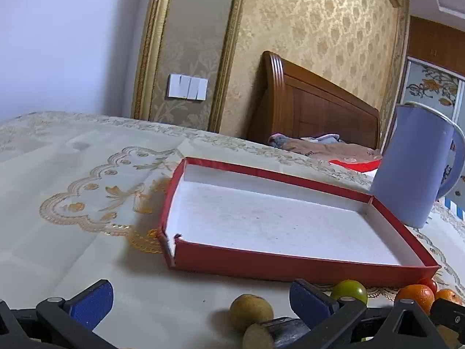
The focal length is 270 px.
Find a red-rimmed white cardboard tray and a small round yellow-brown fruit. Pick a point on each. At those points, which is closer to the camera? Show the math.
Red-rimmed white cardboard tray: pixel (230, 219), depth: about 31.0 cm
Small round yellow-brown fruit: pixel (248, 308), depth: about 17.0 cm
Compare the depths: 17.0 < 31.0
Closer: small round yellow-brown fruit
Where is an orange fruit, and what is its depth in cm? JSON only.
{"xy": [420, 293], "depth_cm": 18.0}
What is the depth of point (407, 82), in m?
2.581
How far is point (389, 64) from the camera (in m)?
2.054
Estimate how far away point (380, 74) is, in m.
2.008
